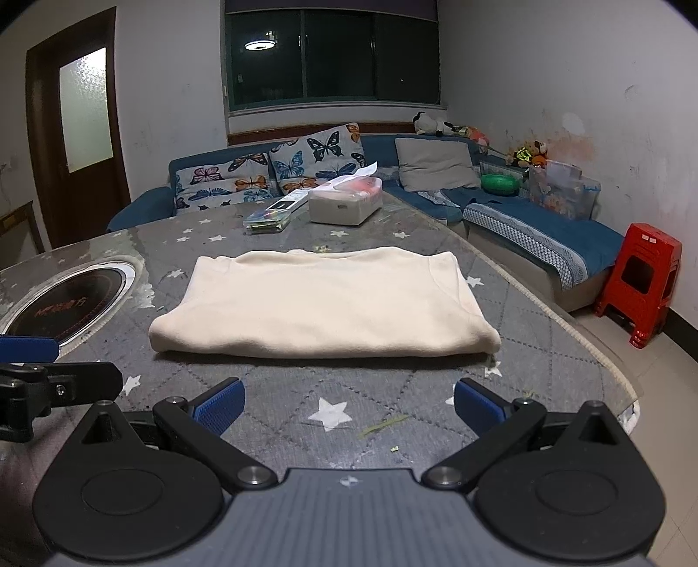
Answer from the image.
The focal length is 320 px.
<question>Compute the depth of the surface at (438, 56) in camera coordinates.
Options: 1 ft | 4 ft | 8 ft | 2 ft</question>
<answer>8 ft</answer>
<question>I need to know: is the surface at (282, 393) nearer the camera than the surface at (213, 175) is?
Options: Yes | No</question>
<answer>Yes</answer>
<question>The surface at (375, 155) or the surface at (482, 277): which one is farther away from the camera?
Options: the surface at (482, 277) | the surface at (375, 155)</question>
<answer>the surface at (375, 155)</answer>
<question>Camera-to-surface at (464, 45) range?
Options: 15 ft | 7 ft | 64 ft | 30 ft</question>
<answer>7 ft</answer>
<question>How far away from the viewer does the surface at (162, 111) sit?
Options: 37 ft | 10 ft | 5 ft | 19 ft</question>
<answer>5 ft</answer>
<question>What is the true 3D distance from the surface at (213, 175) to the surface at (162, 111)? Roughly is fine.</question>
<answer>2 ft.</answer>
